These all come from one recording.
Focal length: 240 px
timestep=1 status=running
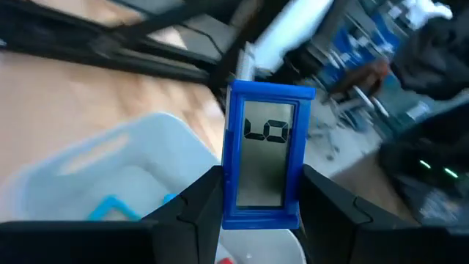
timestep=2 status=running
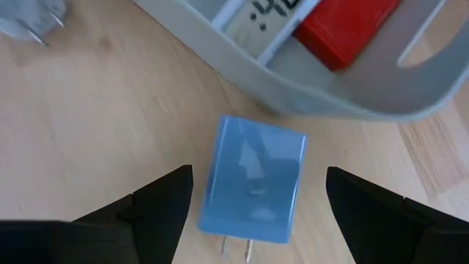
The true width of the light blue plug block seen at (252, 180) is 4.4 cm.
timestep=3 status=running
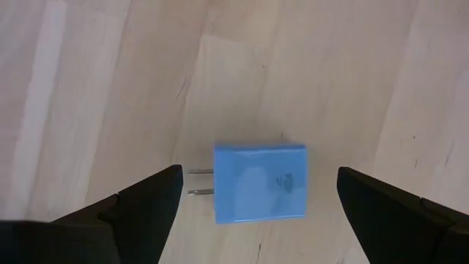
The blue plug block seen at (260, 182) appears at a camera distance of 13.8 cm.
